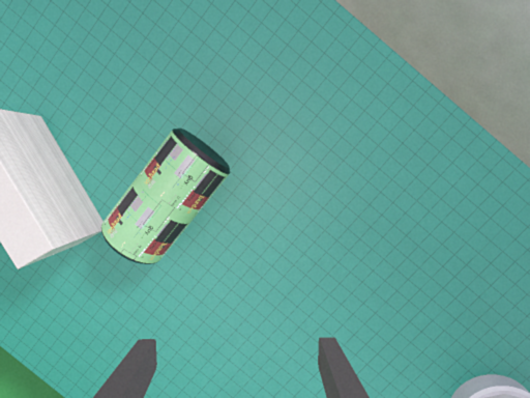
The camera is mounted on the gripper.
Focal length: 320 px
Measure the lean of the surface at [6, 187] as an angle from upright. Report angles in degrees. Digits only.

89

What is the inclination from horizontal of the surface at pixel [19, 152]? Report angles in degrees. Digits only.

90

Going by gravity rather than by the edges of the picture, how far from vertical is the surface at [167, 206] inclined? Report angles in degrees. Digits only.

68

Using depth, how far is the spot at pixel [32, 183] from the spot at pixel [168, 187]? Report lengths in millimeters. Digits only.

126

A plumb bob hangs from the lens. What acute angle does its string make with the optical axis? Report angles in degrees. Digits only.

8

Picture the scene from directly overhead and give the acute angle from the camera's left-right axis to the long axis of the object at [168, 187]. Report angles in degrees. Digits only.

50

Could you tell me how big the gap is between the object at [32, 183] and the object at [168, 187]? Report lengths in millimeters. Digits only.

23

